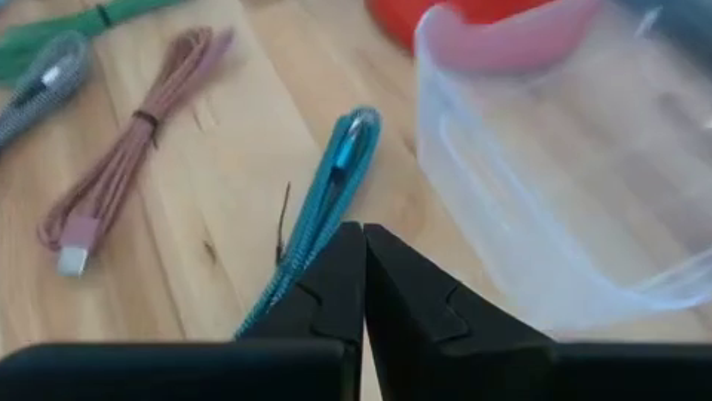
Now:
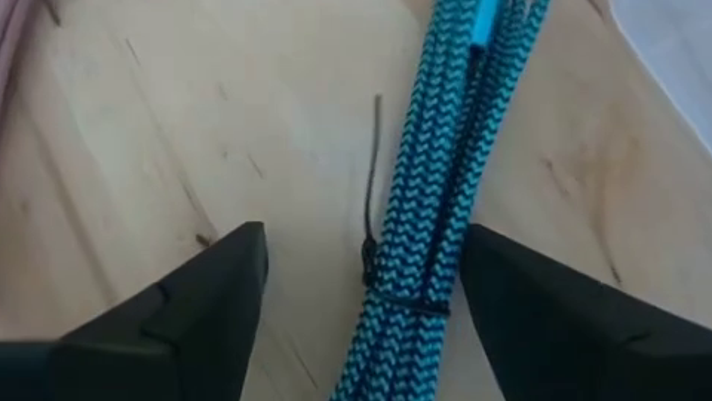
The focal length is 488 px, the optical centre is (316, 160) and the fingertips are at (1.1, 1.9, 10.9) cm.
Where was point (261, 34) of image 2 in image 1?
[246, 156]
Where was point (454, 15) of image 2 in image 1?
[330, 154]
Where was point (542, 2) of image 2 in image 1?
[371, 148]
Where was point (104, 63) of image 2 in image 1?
[174, 166]
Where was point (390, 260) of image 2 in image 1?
[286, 253]
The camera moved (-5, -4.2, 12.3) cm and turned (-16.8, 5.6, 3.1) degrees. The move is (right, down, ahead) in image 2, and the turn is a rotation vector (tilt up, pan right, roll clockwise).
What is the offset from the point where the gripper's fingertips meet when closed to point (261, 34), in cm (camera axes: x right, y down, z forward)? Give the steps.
Same point in image 1: (246, 156)
Lens distortion: small
Without the rotation = (246, 156) rotated by (16.8, -5.6, -3.1) degrees = (187, 12)
Shift in x = 187 − 261 = -74 px
Pixels from centre = 187 − 316 = -129 px
Depth = (focal length × move right − pixels from centre × move ahead) ÷ shift = (488 × (-5) − (-129) × 12.3) ÷ (-74) = (-2440 − (-1586.7)) ÷ (-74) = -853.3 ÷ (-74) = 11.5 cm
Right of the camera = (x − centre x) × depth ÷ focal length = (261 − 316) × 11.5 ÷ 488 = -1.3 cm
Down from the camera = (y − centre y) × depth ÷ focal length = (34 − 160) × 11.5 ÷ 488 = -3.0 cm
From the fingertips = (right, down, depth) − fingertips = (-1.3, -3.0, 11.5) − (1.1, 1.9, 10.9) = (-2.4, -4.9, 0.6) cm
Between the fingers? no
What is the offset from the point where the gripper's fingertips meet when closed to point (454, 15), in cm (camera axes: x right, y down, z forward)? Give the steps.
Same point in image 1: (330, 154)
Lens distortion: small
Without the rotation = (330, 154) rotated by (16.8, -5.6, -3.1) degrees = (277, 6)
Shift in x = 277 − 454 = -177 px
Pixels from centre = 277 − 316 = -39 px
Depth = (focal length × move right − pixels from centre × move ahead) ÷ shift = (488 × (-5) − (-39) × 12.3) ÷ (-177) = (-2440 − (-479.7)) ÷ (-177) = -1960.3 ÷ (-177) = 11.1 cm
Right of the camera = (x − centre x) × depth ÷ focal length = (454 − 316) × 11.1 ÷ 488 = 3.1 cm
Down from the camera = (y − centre y) × depth ÷ focal length = (15 − 160) × 11.1 ÷ 488 = -3.3 cm
From the fingertips = (right, down, depth) − fingertips = (3.1, -3.3, 11.1) − (1.1, 1.9, 10.9) = (2.0, -5.2, 0.2) cm
Between the fingers? no
